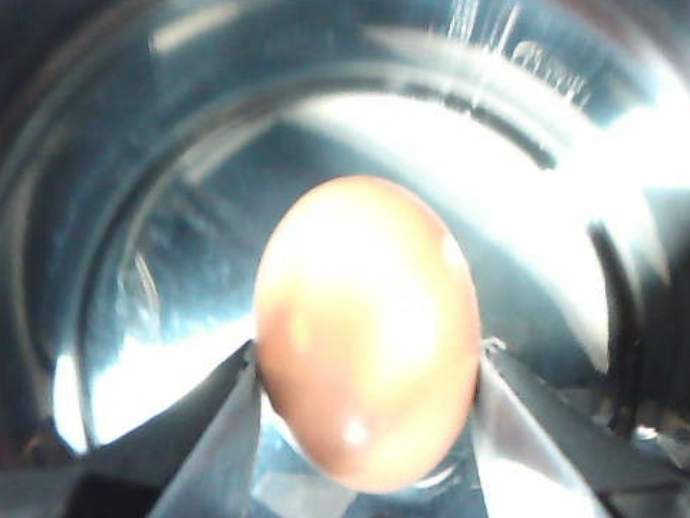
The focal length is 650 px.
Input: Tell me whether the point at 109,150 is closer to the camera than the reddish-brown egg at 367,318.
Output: No.
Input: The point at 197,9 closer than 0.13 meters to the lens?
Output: No.
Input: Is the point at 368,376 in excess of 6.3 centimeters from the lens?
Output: Yes.
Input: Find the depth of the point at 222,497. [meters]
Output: About 0.110 meters from the camera.
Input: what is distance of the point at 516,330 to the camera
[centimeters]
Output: Roughly 18.4 centimeters.
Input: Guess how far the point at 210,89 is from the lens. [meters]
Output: It's 0.185 meters away.
